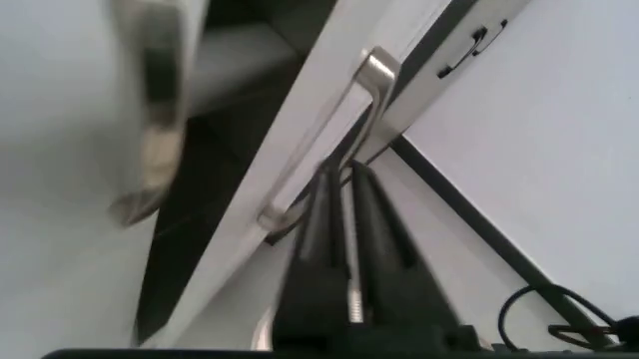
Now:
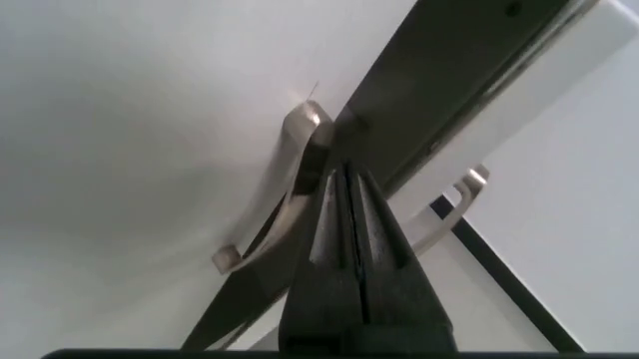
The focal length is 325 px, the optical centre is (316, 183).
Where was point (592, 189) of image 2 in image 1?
[542, 121]
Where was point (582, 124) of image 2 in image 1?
[532, 56]
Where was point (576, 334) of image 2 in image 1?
[529, 256]
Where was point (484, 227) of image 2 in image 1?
[445, 168]
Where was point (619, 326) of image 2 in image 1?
[564, 244]
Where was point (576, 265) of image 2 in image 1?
[528, 194]
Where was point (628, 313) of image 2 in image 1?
[571, 232]
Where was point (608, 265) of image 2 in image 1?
[556, 191]
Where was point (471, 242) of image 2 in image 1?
[433, 183]
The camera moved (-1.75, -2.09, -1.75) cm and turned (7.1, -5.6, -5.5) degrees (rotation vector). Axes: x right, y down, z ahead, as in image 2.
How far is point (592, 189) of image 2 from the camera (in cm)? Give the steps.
In image 1: (542, 121)
Lens distortion: small
With the camera's turn undone = (542, 121) rotated by (-7.1, 5.6, 5.5) degrees = (593, 184)
Shift in y = 184 - 189 = -5 px, too small to triangulate
Estimated depth ~ 91.5 cm
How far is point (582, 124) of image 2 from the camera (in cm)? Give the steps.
In image 1: (532, 56)
Lens distortion: small
With the camera's turn undone = (532, 56) rotated by (-7.1, 5.6, 5.5) degrees = (582, 116)
Shift in y = 116 - 124 = -8 px, too small to triangulate
Estimated depth ~ 88.4 cm
